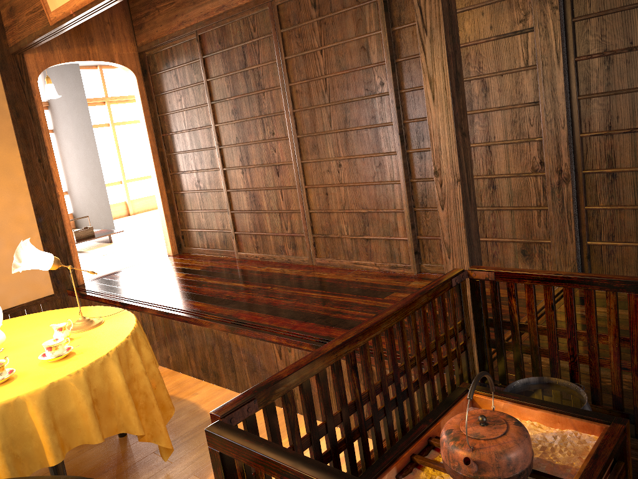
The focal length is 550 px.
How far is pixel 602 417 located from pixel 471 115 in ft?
7.35

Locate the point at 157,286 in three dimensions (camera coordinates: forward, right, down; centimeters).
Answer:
(445, -130, 51)

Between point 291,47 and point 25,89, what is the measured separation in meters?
2.29

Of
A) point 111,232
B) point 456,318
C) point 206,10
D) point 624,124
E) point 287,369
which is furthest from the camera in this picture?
point 111,232

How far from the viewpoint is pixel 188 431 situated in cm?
300

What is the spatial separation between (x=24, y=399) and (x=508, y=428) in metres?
1.78

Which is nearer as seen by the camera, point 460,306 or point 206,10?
point 460,306

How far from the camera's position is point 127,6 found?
5.22 meters

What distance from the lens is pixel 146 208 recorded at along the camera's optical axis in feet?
32.9

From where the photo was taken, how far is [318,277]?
13.1 ft

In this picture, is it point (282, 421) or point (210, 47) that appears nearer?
point (282, 421)

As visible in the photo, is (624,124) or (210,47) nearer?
(624,124)

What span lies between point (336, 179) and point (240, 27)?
1457mm

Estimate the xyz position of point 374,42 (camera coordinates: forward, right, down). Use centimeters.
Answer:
(353, 35, -116)

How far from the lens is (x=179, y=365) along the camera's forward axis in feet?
12.4

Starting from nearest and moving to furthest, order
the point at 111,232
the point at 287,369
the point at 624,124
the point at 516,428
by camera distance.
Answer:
the point at 516,428
the point at 287,369
the point at 624,124
the point at 111,232

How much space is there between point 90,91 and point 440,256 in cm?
1232

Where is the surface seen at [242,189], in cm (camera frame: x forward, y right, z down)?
(473, -65, -29)

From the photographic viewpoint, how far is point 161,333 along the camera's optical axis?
3847mm

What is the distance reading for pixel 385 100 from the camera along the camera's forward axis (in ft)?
11.7

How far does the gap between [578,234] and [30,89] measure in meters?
4.29

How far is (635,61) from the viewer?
264 cm

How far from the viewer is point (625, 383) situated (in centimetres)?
200
